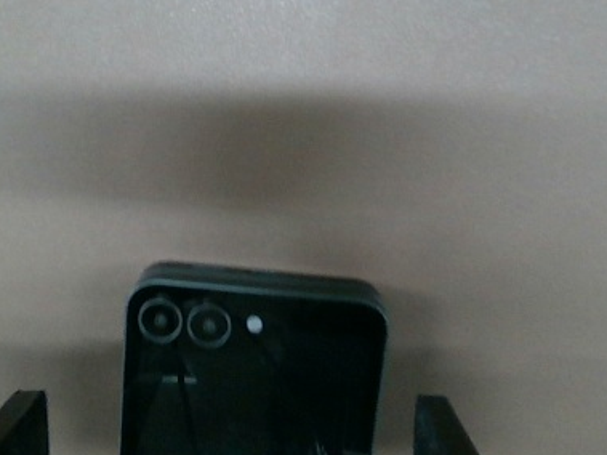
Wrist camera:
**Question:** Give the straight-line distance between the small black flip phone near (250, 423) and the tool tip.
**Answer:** 0.7 cm

